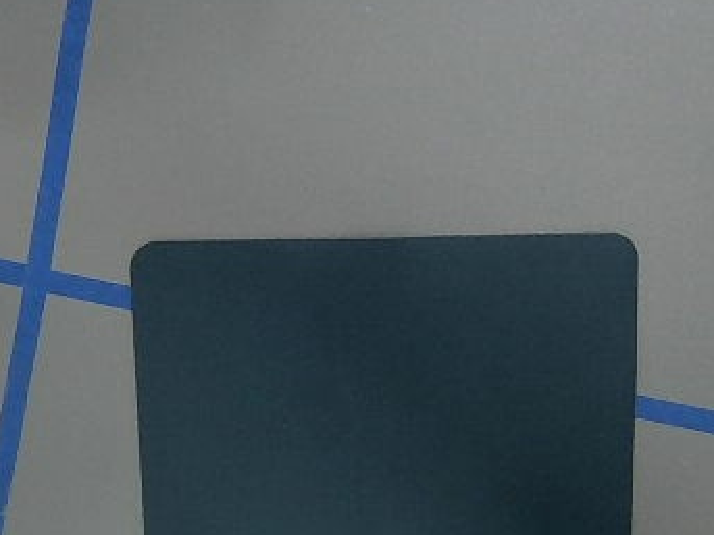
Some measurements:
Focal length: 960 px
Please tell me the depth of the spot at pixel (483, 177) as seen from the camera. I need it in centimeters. 40 centimeters
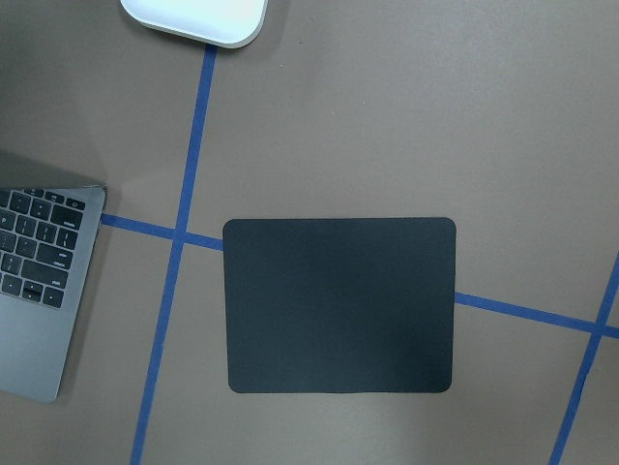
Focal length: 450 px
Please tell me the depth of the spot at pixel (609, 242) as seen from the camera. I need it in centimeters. 40 centimeters
